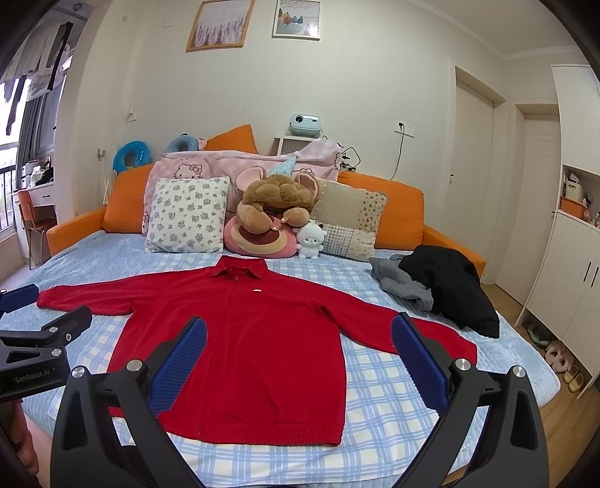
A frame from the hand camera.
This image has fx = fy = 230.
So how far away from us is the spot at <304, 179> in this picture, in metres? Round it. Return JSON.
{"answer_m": 1.10}
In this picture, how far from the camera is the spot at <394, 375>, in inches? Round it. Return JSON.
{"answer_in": 17}
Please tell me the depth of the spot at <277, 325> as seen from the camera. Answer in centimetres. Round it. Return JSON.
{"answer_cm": 55}
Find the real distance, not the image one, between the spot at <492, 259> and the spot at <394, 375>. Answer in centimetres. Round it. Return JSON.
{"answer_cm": 266}
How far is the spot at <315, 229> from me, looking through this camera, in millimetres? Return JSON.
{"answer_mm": 1049}
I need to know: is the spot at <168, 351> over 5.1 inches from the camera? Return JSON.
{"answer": false}
